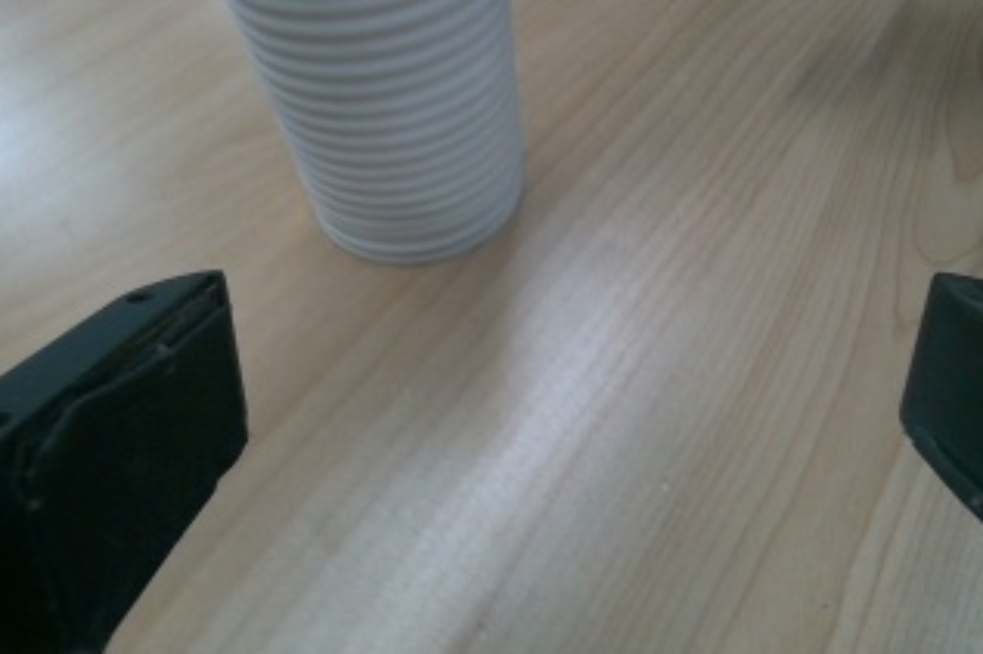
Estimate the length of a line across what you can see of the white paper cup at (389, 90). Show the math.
Actual size ≈ 6.6 cm
Opposite edges: (270, 101), (514, 80)
Size in pixels = √((514 - 270)² + (101 - 80)²) = 245 px
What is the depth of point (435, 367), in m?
0.19
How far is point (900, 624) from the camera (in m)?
0.15
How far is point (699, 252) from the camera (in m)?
0.21
